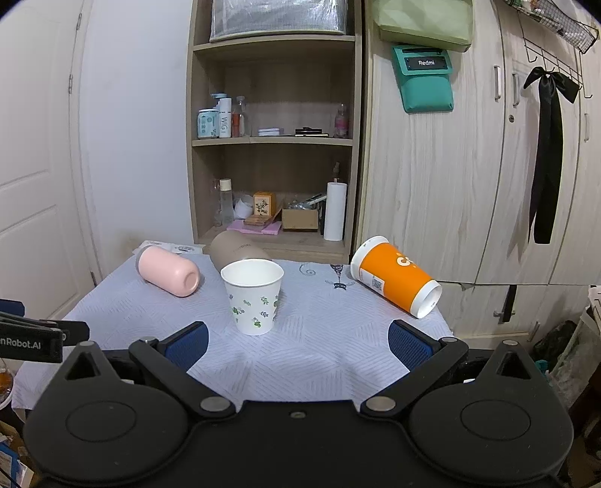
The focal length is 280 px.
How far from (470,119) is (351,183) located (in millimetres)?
382

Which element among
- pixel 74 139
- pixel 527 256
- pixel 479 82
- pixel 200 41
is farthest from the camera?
pixel 74 139

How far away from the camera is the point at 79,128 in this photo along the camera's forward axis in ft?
3.345

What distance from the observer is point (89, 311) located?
0.353 meters

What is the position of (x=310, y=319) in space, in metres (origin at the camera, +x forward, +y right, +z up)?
(0.382, 0.020, -0.083)

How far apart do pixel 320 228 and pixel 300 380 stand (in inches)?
27.08

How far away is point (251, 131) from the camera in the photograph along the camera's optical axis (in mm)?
963

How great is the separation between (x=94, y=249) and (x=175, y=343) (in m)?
1.646

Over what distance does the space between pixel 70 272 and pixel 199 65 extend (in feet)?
4.008

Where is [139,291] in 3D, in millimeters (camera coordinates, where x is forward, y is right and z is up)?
(417, -265, -55)

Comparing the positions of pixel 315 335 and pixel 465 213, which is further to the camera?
pixel 465 213

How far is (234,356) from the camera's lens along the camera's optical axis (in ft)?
1.020

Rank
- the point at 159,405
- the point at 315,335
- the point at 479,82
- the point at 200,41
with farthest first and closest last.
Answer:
the point at 200,41
the point at 479,82
the point at 315,335
the point at 159,405

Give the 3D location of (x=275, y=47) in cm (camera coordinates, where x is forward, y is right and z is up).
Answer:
(65.3, -6.2, 62.7)

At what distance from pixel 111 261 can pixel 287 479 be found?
5.702 ft

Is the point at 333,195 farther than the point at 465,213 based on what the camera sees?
Yes

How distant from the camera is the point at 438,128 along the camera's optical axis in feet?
1.910

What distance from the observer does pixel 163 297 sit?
411 millimetres

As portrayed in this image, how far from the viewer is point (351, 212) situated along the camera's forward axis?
2.544 ft

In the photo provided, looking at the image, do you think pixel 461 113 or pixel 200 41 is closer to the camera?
pixel 461 113

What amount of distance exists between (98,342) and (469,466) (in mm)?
404

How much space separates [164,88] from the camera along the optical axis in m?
0.973

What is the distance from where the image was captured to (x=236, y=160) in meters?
1.010
